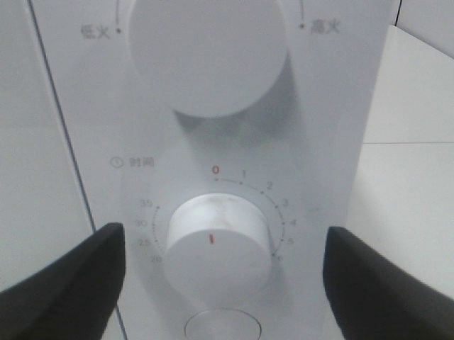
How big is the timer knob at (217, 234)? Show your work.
True size: about 4.2 cm
Endpoints: (217, 193), (217, 306)
Size in pixels = 306 - 193 = 113 px
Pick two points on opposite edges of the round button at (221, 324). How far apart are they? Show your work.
True size: about 3.4 cm
Endpoints: (185, 324), (259, 324)
Size in pixels = 259 - 185 = 74 px
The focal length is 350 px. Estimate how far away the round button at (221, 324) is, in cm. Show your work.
Distance = focal length * true size / size in pixels = 350 * 3.4 / 74 = 16.1 cm
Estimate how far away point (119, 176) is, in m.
0.118
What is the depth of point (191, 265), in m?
0.118
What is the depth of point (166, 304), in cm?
15.3
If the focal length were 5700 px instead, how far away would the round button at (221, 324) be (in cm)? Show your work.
Distance = focal length * true size / size in pixels = 5700 * 3.4 / 74 = 261.9 cm
